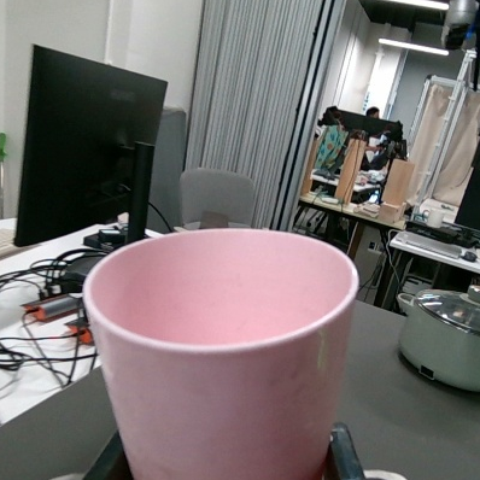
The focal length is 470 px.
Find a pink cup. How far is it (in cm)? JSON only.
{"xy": [220, 326], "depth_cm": 15.8}
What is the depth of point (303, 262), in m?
0.148
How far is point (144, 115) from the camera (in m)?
1.056
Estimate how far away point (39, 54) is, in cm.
67.4
